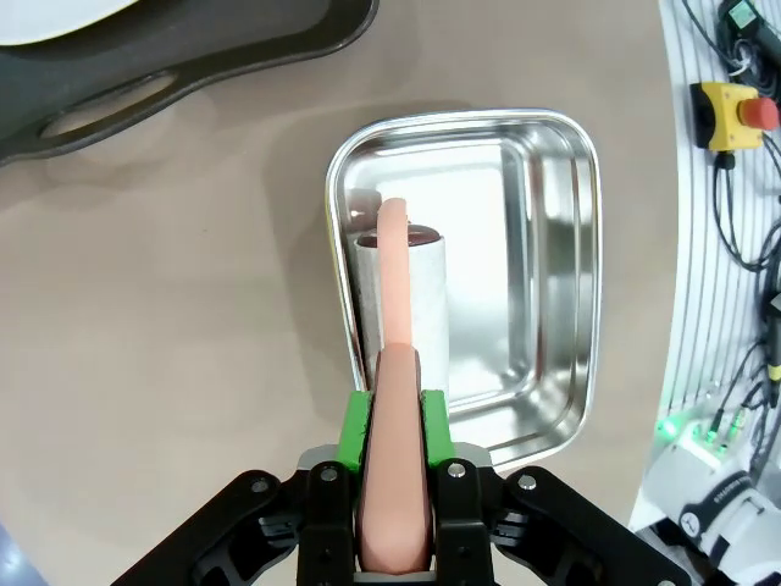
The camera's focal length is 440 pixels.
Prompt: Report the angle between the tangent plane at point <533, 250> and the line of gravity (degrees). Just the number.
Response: 41

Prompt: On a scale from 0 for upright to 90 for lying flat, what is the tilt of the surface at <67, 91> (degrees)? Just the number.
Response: 89

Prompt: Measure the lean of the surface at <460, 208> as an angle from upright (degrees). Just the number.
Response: 89

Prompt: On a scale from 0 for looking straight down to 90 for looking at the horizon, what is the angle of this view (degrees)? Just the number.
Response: 20

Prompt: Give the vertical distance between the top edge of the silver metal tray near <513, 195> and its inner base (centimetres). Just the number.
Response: 6

